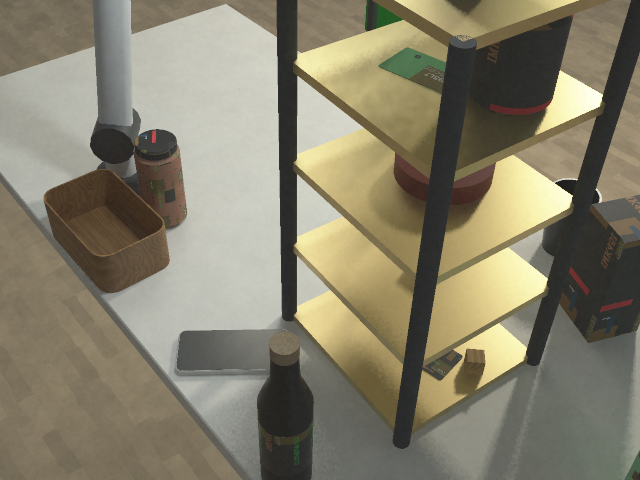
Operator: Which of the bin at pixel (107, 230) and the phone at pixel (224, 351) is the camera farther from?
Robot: I'd go with the bin.
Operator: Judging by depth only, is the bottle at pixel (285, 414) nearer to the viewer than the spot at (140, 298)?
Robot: Yes
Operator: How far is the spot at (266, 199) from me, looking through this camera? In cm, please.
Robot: Estimated at 130.6 cm.
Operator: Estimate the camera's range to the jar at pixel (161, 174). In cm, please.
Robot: It's 117.2 cm away.
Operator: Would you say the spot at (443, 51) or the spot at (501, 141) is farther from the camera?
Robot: Probably the spot at (443, 51).
